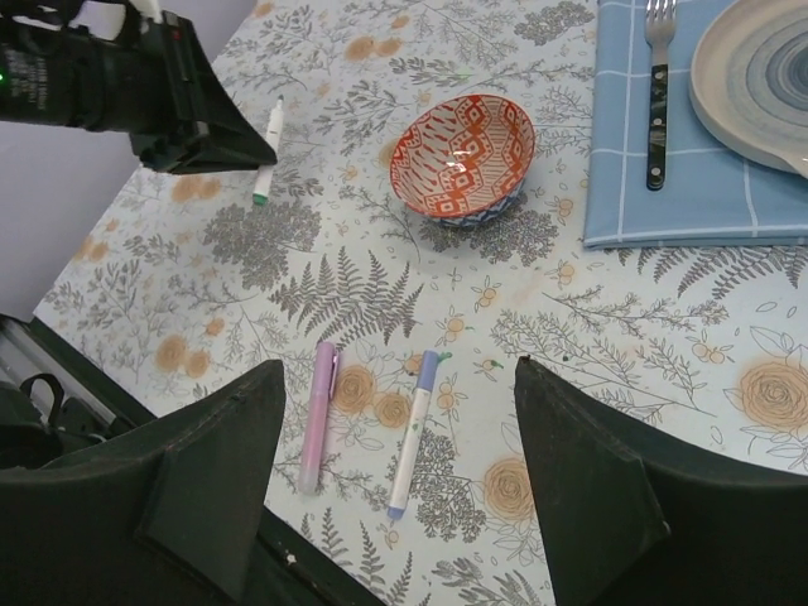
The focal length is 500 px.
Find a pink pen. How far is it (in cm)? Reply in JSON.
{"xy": [316, 414], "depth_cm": 38.6}
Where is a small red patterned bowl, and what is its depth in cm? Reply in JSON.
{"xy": [461, 155], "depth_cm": 43.8}
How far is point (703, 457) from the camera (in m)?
0.078
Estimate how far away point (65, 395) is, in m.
0.535
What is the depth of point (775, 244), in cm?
32.5
